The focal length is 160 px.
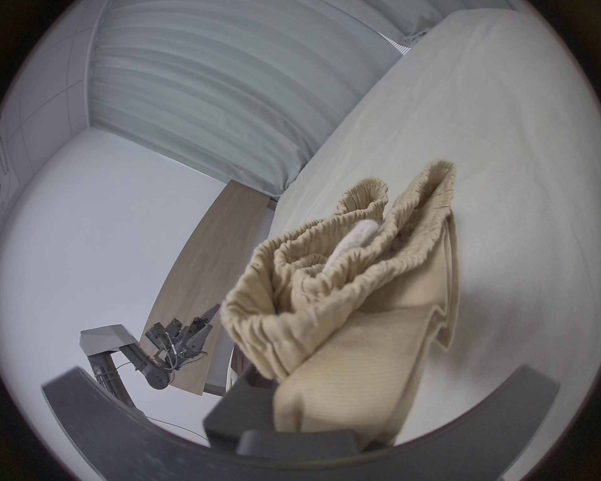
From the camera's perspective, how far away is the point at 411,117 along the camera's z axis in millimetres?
286

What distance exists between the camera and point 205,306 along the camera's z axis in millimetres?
790

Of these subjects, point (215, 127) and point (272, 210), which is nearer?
point (215, 127)

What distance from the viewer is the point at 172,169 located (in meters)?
1.113

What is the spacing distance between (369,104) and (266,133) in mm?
710

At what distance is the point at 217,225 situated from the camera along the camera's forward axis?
1.068 meters

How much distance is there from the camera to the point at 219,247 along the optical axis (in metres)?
1.002

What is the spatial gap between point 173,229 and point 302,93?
3.961 ft

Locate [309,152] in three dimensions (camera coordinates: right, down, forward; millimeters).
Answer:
(68, -646, 1095)

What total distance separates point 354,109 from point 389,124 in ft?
1.912

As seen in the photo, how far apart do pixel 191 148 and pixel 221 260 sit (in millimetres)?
990

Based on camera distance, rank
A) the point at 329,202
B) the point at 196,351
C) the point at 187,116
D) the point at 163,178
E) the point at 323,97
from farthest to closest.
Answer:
1. the point at 163,178
2. the point at 187,116
3. the point at 323,97
4. the point at 329,202
5. the point at 196,351

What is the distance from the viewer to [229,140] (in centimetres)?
105.6

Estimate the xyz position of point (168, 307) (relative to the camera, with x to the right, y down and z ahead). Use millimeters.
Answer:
(-710, 360, 691)

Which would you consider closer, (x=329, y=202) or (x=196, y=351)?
(x=196, y=351)

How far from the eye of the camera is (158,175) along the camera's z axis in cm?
102.7

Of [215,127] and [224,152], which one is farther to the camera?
[224,152]

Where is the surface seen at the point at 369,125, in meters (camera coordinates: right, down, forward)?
(0.253, -0.417, 0.480)

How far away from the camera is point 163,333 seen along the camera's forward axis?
29.1 centimetres

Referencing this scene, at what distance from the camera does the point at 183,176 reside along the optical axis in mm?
1148

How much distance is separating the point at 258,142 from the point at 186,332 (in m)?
1.219

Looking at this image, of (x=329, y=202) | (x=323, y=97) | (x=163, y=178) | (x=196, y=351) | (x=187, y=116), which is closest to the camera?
(x=196, y=351)

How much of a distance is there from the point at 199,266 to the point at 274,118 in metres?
1.081
